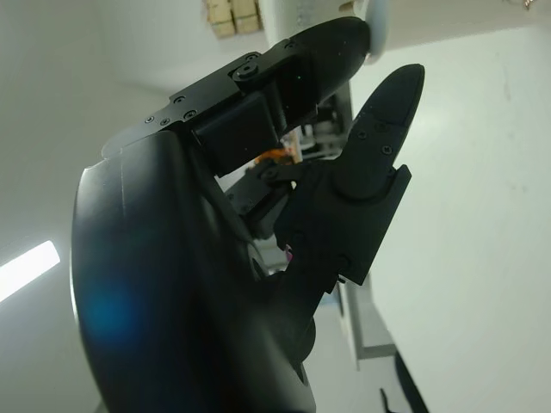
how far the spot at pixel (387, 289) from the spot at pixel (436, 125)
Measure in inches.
17.5 inches
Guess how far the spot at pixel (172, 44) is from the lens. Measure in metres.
3.056 metres
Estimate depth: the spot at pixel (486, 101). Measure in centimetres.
21.0 centimetres
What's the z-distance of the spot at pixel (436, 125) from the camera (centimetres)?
28.4 centimetres
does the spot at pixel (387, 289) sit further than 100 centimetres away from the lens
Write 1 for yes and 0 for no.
0
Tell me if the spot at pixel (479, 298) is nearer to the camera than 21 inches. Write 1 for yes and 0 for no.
1
